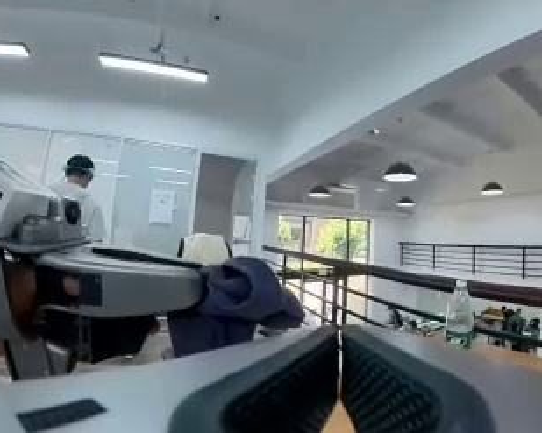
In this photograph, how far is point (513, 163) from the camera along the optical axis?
4.195 m

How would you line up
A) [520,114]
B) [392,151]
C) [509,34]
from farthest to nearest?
[392,151], [520,114], [509,34]

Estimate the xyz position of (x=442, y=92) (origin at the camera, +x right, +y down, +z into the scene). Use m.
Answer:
(1.014, -0.766, 1.262)

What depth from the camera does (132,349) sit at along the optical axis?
0.646ft

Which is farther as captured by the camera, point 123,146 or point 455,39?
point 123,146

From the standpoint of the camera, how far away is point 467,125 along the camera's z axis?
3848 mm

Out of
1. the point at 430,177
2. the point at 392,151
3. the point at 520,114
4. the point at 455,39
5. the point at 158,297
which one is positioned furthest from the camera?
the point at 430,177

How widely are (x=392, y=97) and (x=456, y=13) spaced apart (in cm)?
69.4

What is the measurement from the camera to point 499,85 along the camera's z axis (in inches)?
105.20

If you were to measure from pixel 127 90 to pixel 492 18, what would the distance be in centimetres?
420.3

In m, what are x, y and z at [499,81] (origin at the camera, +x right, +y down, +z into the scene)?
(3.236, -1.998, 2.604)

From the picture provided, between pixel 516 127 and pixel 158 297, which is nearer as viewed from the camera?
pixel 158 297

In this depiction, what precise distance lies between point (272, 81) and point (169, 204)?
233.2 cm

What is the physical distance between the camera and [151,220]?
3.650 meters

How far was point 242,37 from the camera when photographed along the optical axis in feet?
9.758

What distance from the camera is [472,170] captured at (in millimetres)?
5142

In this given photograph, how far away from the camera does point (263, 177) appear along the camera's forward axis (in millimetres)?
4122

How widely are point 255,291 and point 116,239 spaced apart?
393.6 centimetres

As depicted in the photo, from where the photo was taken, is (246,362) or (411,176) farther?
(411,176)

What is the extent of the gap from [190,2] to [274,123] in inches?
82.91

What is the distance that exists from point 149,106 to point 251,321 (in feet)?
13.581

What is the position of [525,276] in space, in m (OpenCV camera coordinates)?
(5.371, 1.481, 3.992)

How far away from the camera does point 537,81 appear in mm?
2304
